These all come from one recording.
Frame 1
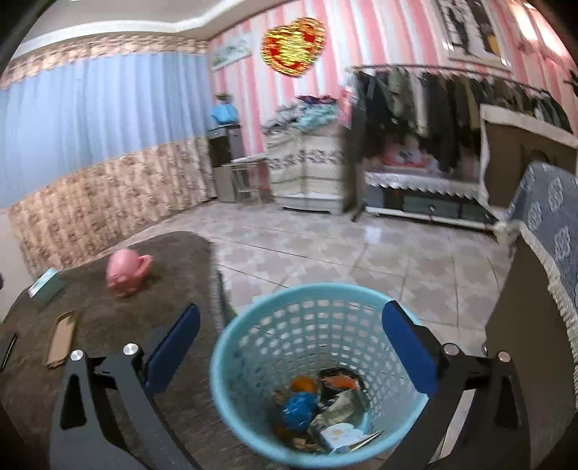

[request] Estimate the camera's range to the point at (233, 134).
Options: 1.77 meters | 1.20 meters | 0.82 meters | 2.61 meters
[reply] 2.61 meters
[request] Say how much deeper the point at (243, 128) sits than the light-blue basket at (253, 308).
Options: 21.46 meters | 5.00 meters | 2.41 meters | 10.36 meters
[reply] 2.41 meters
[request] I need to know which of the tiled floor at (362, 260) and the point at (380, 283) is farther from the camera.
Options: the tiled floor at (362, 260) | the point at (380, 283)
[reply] the tiled floor at (362, 260)
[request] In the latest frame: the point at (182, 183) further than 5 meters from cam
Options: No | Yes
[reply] No
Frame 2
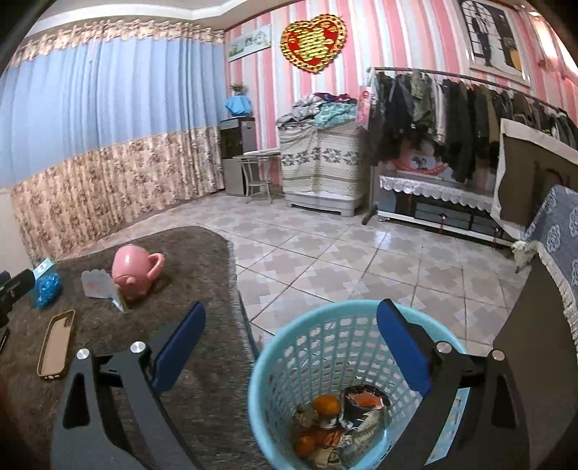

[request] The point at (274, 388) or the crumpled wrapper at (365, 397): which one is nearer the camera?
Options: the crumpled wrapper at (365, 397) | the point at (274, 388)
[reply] the point at (274, 388)
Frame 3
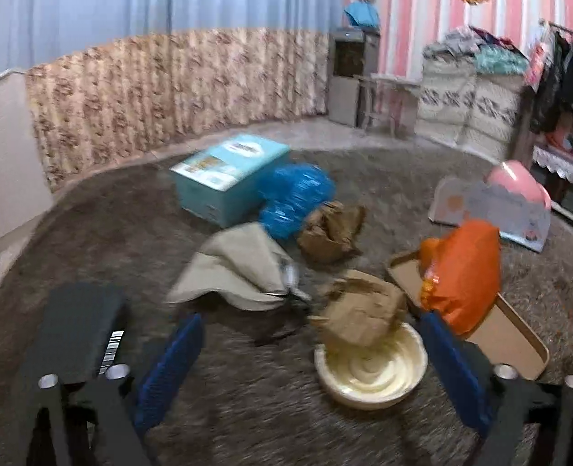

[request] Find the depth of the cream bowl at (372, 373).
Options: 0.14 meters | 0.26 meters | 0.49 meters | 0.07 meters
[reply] 0.14 meters
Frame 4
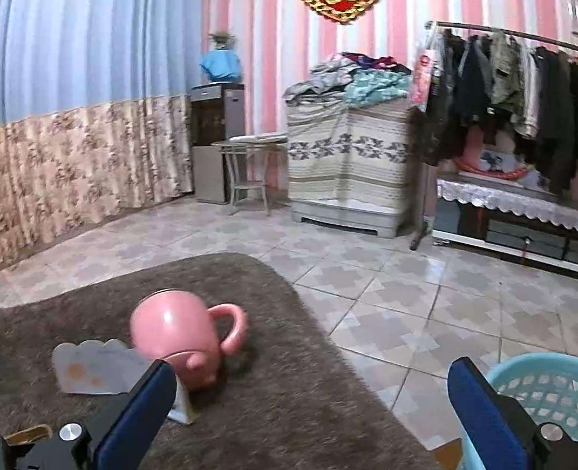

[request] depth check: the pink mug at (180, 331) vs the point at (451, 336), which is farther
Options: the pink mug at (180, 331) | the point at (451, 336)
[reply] the point at (451, 336)
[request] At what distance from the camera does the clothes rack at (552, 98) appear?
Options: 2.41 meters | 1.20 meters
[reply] 1.20 meters
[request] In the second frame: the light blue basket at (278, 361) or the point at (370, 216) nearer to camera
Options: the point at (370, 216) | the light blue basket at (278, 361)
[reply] the light blue basket at (278, 361)
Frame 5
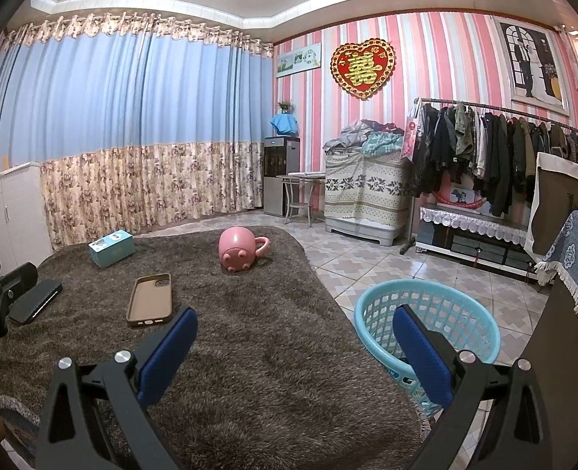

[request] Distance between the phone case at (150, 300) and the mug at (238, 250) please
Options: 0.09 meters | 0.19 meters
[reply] 0.19 meters
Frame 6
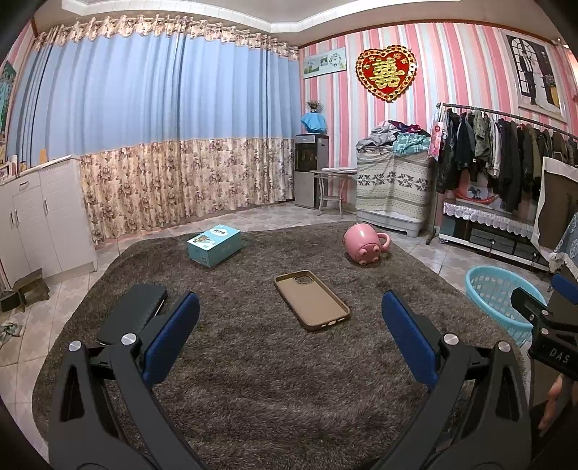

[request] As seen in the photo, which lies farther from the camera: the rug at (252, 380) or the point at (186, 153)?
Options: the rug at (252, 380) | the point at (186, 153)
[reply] the point at (186, 153)
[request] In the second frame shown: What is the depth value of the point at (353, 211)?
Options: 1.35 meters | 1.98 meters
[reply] 1.98 meters
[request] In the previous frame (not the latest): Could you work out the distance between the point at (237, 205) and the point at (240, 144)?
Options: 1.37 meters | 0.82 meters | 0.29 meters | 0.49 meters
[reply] 0.82 meters
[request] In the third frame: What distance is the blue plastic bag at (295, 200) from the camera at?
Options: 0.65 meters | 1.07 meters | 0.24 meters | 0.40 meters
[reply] 0.24 meters
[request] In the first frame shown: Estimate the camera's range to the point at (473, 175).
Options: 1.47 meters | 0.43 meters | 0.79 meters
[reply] 1.47 meters
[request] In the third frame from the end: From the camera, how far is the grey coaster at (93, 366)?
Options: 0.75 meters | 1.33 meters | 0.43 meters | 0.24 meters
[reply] 0.24 meters
